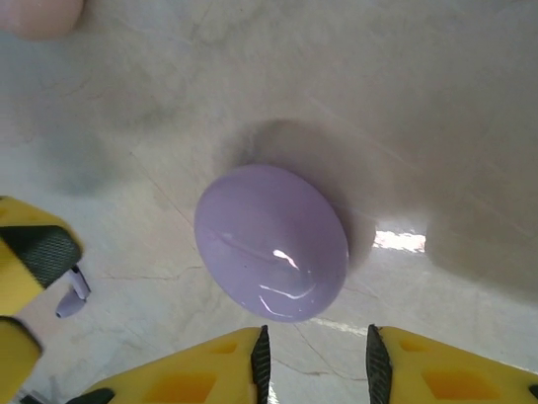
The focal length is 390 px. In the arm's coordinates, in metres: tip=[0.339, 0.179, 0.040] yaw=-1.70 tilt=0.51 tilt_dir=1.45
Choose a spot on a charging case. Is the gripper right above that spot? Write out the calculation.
Charging case: pixel (271, 242)
Where the gripper would land: (365, 278)
Offset right in the image: about -0.019 m
Offset up in the image: about 0.019 m
Image right, in the arm's axes = (cos(yaw), sin(yaw)) = (cos(-1.70), sin(-1.70)) = (-0.129, -0.992)
Image up, in the arm's axes = (-sin(yaw), cos(yaw)) = (0.992, -0.129)
Move = offset right * image right + offset up * image up = -0.019 * (-0.129, -0.992) + 0.019 * (0.992, -0.129) = (0.021, 0.016) m
Goal = tip + move = (0.339, 0.179) + (0.021, 0.016) = (0.360, 0.195) m
Length of the move = sqrt(0.021^2 + 0.016^2) = 0.026 m
Lined up (within 0.02 m)? 0.026 >= 0.02, so no
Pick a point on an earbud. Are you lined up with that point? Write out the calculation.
Earbud: pixel (74, 293)
Where the gripper would land: (365, 278)
Offset right in the image: about -0.194 m
Offset up in the image: about -0.086 m
Image right, in the arm's axes = (cos(yaw), sin(yaw)) = (cos(-1.70), sin(-1.70)) = (-0.129, -0.992)
Image up, in the arm's axes = (-sin(yaw), cos(yaw)) = (0.992, -0.129)
Move = offset right * image right + offset up * image up = -0.194 * (-0.129, -0.992) + (-0.086) * (0.992, -0.129) = (-0.060, 0.204) m
Goal = tip + move = (0.339, 0.179) + (-0.060, 0.204) = (0.279, 0.383) m
Length of the move = sqrt((-0.060)^2 + 0.204^2) = 0.213 m
Lined up (within 0.02 m)? 0.213 >= 0.02, so no
